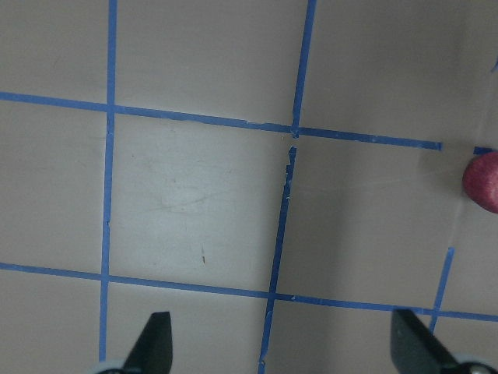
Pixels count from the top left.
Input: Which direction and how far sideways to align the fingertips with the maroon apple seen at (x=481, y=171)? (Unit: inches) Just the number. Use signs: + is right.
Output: +10.6
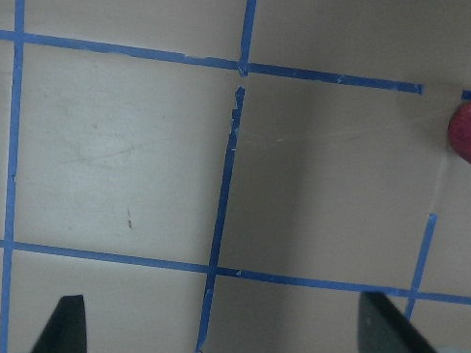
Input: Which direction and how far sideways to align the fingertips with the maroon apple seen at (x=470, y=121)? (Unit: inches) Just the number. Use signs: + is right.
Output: +10.7
